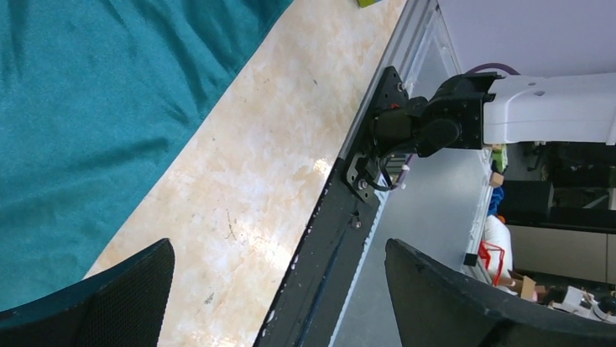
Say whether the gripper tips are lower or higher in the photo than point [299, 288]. Higher.
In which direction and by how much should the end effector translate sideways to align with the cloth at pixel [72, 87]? Left: 137mm.
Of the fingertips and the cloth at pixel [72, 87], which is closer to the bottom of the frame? The fingertips.
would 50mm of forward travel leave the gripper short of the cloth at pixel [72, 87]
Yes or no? Yes.
